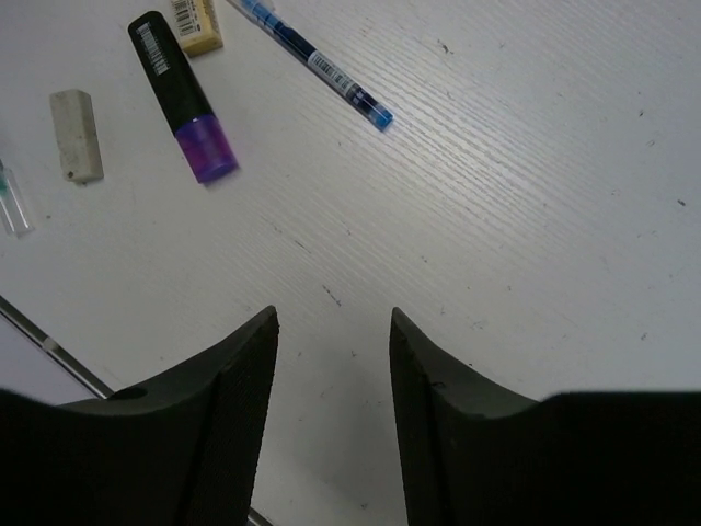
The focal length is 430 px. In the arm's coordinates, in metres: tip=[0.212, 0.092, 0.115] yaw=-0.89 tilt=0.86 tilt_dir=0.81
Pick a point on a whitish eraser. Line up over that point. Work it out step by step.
Whitish eraser: pixel (71, 104)
Spot straight below the gripper: (367, 291)
Gap right in the picture ~ -0.184 m
Gap up in the picture ~ 0.113 m
Picture right, in the arm's axes = (cos(yaw), sin(yaw)) = (cos(-0.89), sin(-0.89)) = (0.629, -0.777)
Picture up, in the arm's axes = (-sin(yaw), cos(yaw)) = (0.777, 0.629)
Move = gap right * picture right + gap up * picture up = -0.184 * (0.629, -0.777) + 0.113 * (0.777, 0.629) = (-0.028, 0.214) m
Goal = tip + move = (0.212, 0.092) + (-0.028, 0.214) = (0.184, 0.306) m
Length of the move = sqrt((-0.028)**2 + 0.214**2) = 0.216 m
Lined up already (within 0.02 m)? 0.216 >= 0.02, so no
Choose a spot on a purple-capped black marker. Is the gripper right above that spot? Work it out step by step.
Purple-capped black marker: pixel (195, 126)
Spot straight below the gripper: (367, 291)
Gap right in the picture ~ -0.098 m
Gap up in the picture ~ 0.095 m
Picture right, in the arm's axes = (cos(yaw), sin(yaw)) = (cos(-0.89), sin(-0.89)) = (0.629, -0.777)
Picture up, in the arm's axes = (-sin(yaw), cos(yaw)) = (0.777, 0.629)
Move = gap right * picture right + gap up * picture up = -0.098 * (0.629, -0.777) + 0.095 * (0.777, 0.629) = (0.012, 0.136) m
Goal = tip + move = (0.212, 0.092) + (0.012, 0.136) = (0.224, 0.228) m
Length of the move = sqrt(0.012**2 + 0.136**2) = 0.137 m
Lined up (within 0.02 m)? 0.137 >= 0.02, so no
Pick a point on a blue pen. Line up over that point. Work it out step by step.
Blue pen: pixel (358, 101)
Spot straight below the gripper: (367, 291)
Gap right in the picture ~ -0.004 m
Gap up in the picture ~ 0.108 m
Picture right, in the arm's axes = (cos(yaw), sin(yaw)) = (cos(-0.89), sin(-0.89)) = (0.629, -0.777)
Picture up, in the arm's axes = (-sin(yaw), cos(yaw)) = (0.777, 0.629)
Move = gap right * picture right + gap up * picture up = -0.004 * (0.629, -0.777) + 0.108 * (0.777, 0.629) = (0.081, 0.071) m
Goal = tip + move = (0.212, 0.092) + (0.081, 0.071) = (0.293, 0.163) m
Length of the move = sqrt(0.081**2 + 0.071**2) = 0.108 m
Lined up already (within 0.02 m)? 0.108 >= 0.02, so no
